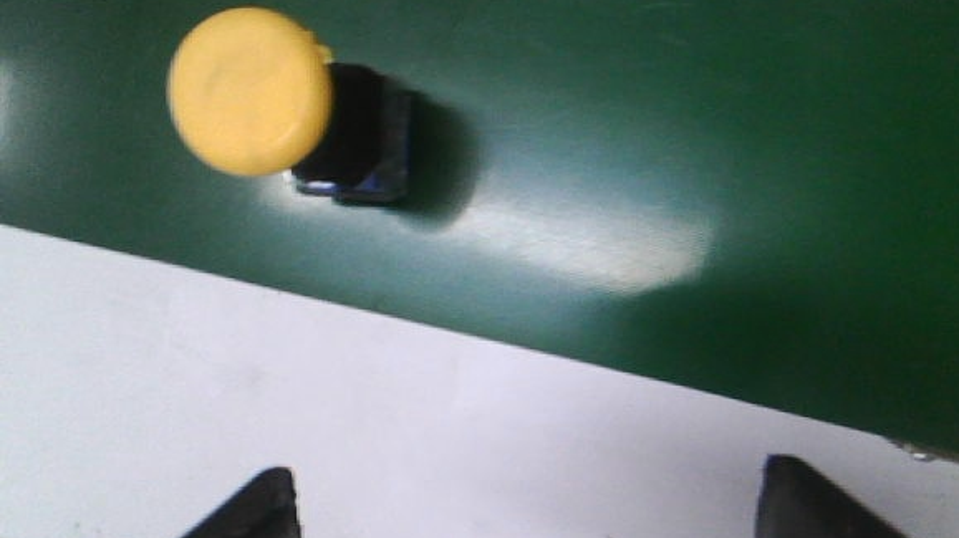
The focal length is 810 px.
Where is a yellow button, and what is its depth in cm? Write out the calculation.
Location: (252, 90)
Edges: (250, 7), (250, 174)
Span in the image = 174 − 7 = 167 px
Physical span ≈ 3.5 cm
Distance from the camera = focal length × physical span ÷ span in the image = 810 × 3.5 ÷ 167 = 17.0 cm
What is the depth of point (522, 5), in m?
0.246
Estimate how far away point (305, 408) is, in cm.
33.2
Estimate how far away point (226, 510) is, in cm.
9.9
